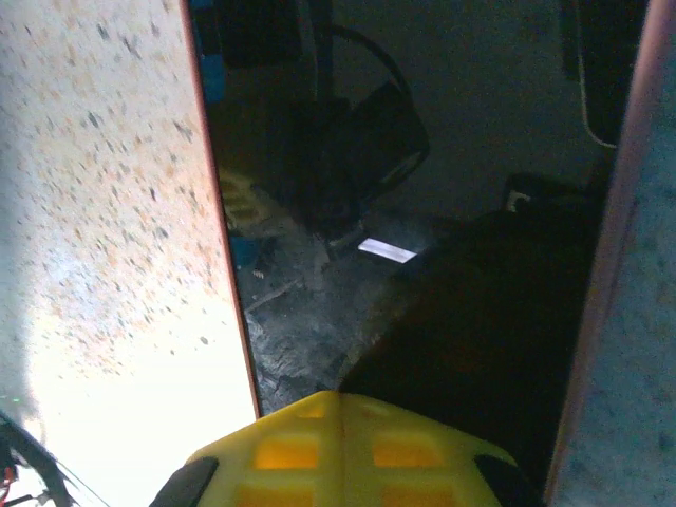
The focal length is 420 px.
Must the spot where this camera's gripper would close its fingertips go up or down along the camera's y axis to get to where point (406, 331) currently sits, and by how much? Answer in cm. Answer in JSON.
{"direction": "up", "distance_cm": 2.0}

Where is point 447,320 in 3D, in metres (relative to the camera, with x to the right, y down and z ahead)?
(0.019, 0.011, 0.075)

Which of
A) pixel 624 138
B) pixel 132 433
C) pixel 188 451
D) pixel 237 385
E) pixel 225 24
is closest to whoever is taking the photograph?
pixel 624 138

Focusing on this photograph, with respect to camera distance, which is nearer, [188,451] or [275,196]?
[275,196]

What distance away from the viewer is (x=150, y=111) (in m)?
0.106

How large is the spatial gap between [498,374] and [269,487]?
0.140 feet

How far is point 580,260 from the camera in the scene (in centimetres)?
6.0

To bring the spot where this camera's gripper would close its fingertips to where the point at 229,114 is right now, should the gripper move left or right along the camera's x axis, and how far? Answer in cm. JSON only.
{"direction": "left", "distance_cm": 2.4}

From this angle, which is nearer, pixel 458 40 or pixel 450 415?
pixel 458 40

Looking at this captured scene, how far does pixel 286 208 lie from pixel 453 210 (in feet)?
0.112

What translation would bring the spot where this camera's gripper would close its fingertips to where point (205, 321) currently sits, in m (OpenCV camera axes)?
(-0.043, -0.015, 0.035)

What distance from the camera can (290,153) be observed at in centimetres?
8.0

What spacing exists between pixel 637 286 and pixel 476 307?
0.92 inches

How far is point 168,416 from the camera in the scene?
0.171 meters

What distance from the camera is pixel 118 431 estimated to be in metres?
0.213

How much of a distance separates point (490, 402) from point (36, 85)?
16.0cm

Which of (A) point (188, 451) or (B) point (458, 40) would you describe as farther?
(A) point (188, 451)

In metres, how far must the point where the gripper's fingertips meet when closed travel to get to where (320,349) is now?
0.015

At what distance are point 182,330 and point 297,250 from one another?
0.071 m

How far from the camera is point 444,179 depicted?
66 mm

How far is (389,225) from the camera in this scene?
2.92 inches

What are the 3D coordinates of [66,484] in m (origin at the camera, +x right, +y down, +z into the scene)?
(-0.219, 0.181, 0.327)

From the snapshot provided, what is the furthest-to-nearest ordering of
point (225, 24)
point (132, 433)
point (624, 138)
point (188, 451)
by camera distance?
point (132, 433) > point (188, 451) > point (225, 24) > point (624, 138)

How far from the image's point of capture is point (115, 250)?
0.143 m

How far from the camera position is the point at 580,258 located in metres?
0.059

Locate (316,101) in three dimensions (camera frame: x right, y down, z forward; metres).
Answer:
(-0.004, -0.028, 0.074)
